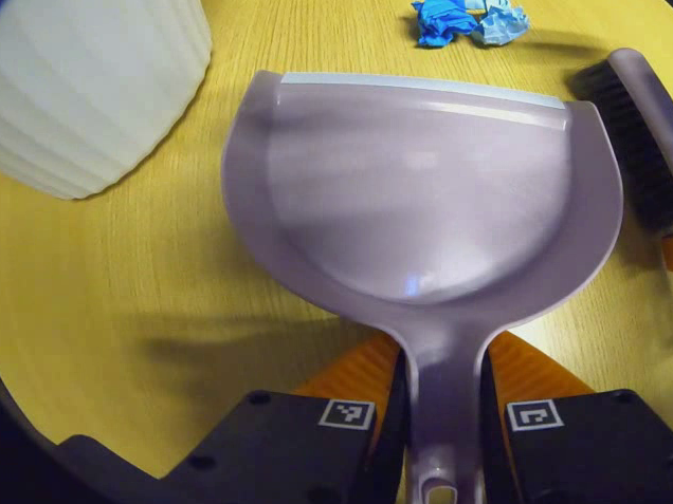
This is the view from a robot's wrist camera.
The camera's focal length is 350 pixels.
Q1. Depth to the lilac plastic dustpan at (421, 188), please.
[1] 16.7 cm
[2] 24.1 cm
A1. 1

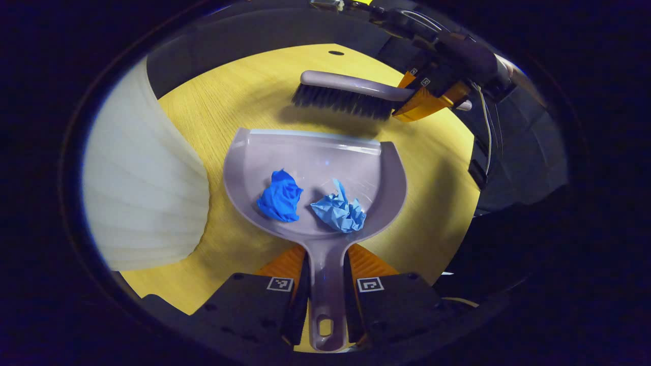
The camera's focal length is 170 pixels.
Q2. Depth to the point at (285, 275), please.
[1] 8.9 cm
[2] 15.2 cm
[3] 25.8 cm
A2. 1

